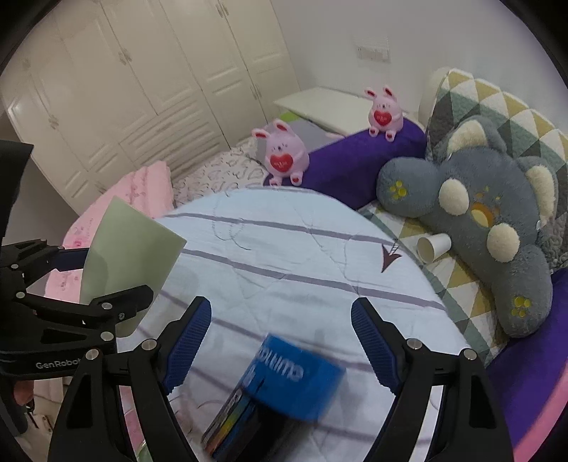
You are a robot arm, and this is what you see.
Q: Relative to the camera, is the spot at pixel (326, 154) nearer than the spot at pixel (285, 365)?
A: No.
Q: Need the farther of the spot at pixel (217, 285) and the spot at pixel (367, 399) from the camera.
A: spot at pixel (217, 285)
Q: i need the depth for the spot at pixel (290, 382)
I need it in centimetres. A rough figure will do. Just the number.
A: 11
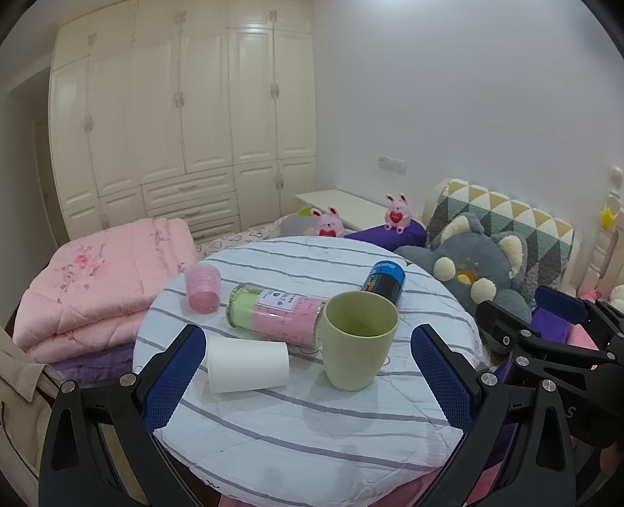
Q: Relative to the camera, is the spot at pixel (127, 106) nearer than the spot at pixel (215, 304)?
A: No.
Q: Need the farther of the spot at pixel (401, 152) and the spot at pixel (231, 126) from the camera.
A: spot at pixel (231, 126)
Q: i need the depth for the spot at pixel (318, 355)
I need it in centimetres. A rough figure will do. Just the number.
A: 31
